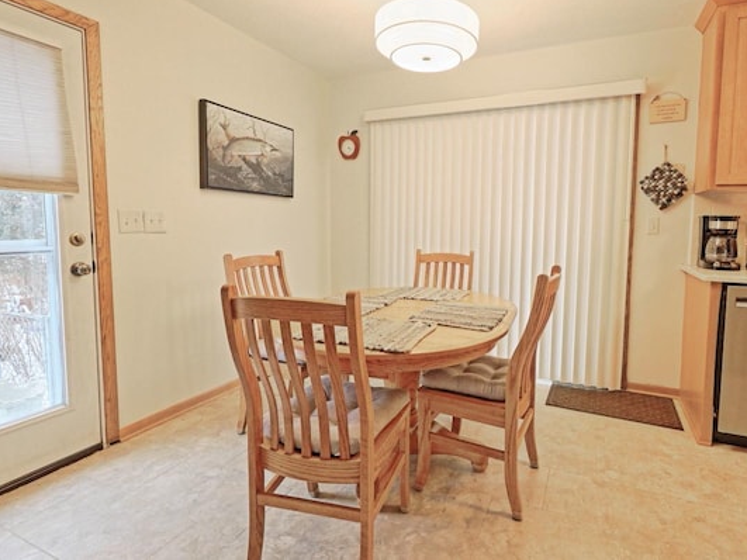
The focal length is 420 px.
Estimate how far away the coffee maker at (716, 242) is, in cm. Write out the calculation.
Edges: (719, 215), (719, 269)
Real size ≈ 31.2 cm
Apparent size = 269 − 215 = 54 px
Distance = focal length × real size ÷ apparent size = 420 × 31.2 ÷ 54 = 242.7 cm
